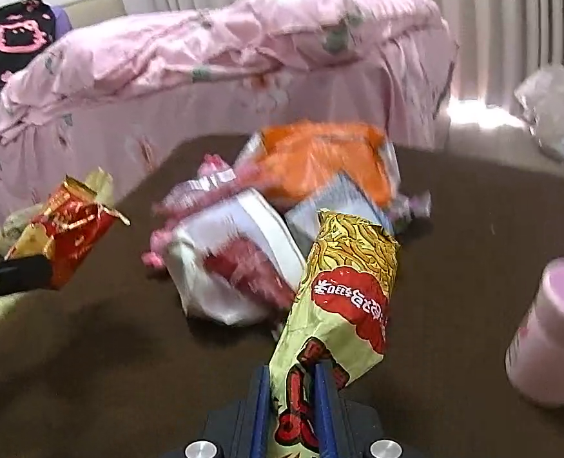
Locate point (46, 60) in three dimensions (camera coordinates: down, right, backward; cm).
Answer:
(-43.5, -58.0, -80.4)

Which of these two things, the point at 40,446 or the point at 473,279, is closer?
the point at 40,446

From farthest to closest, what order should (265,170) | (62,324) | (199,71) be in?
(199,71) → (265,170) → (62,324)

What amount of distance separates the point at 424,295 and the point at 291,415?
18.4 cm

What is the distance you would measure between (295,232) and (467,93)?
2.168 m

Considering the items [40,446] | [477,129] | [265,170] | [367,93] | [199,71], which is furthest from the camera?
[477,129]

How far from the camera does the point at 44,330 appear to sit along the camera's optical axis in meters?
0.257

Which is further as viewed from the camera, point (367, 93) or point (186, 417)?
point (367, 93)

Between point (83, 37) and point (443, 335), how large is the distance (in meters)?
0.860

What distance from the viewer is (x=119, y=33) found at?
2.365 ft

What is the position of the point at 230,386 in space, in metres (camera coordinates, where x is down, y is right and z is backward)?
(0.088, -0.029, -0.210)

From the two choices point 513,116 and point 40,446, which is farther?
point 513,116

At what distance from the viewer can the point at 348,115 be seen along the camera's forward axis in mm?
567

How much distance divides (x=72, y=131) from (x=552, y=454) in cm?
102.6

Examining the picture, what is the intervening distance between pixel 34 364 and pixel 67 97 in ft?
2.509

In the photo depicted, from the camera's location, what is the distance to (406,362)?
214mm

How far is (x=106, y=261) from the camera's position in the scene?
0.322 meters

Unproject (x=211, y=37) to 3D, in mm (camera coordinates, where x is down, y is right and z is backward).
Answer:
(-332, -121, -623)

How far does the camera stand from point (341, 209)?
283 millimetres

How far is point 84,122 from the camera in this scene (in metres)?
0.823

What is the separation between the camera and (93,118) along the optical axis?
803 millimetres

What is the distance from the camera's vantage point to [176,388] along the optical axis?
0.693 ft

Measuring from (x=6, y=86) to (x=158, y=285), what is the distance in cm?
114.1
